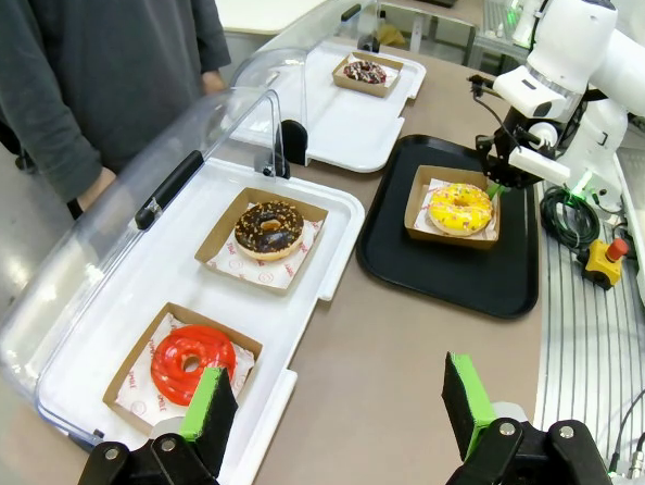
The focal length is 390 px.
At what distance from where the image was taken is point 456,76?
2.992ft

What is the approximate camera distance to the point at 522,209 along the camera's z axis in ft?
2.018

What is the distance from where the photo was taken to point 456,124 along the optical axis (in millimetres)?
763

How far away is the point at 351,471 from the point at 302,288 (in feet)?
0.735

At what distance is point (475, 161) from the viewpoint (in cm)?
68.4

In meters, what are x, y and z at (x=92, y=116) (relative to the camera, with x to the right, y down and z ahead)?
(-0.362, -0.201, 0.527)

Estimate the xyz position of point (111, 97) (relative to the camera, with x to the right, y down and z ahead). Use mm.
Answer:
(-329, -229, 526)

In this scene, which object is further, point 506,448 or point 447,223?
point 447,223

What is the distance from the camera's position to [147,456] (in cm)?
9.8

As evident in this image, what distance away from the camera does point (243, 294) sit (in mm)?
478

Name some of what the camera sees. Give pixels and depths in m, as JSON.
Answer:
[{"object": "red donut", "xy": [190, 362], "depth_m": 0.395}, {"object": "chocolate donut", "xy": [269, 226], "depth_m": 0.518}, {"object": "white tray", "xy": [327, 218], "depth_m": 0.551}]

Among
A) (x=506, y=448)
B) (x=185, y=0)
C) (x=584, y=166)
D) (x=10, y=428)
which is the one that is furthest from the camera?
(x=584, y=166)

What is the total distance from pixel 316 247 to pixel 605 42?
460 mm

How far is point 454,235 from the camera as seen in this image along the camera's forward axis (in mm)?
531

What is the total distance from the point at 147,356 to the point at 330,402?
214 millimetres

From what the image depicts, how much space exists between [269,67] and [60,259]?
14.65 inches

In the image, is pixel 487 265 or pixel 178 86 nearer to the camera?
pixel 487 265

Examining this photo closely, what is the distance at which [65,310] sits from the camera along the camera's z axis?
262mm
